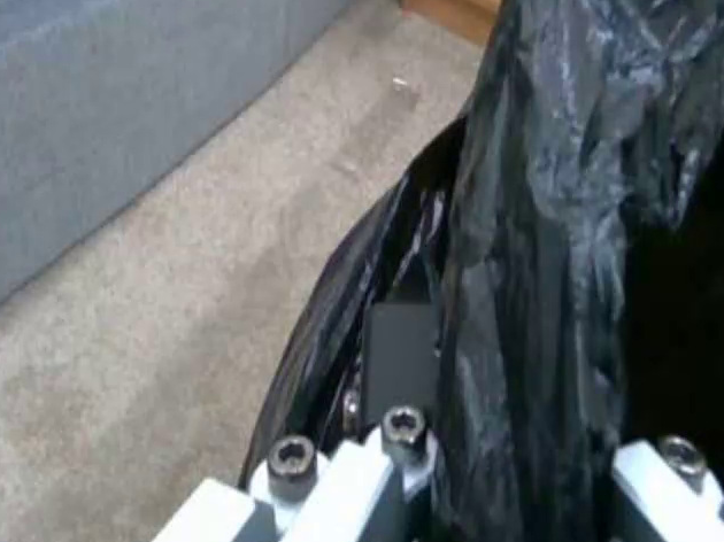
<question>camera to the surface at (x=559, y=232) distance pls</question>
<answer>Roughly 86mm.</answer>
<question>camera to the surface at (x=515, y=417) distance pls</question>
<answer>Roughly 89mm.</answer>
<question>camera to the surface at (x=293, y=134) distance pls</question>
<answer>Roughly 715mm.</answer>
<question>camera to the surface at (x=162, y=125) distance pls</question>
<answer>Roughly 593mm.</answer>
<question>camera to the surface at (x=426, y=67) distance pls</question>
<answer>Roughly 884mm.</answer>
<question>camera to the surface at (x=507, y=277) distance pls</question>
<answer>Roughly 92mm.</answer>
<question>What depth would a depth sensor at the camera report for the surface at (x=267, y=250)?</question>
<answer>Roughly 593mm.</answer>
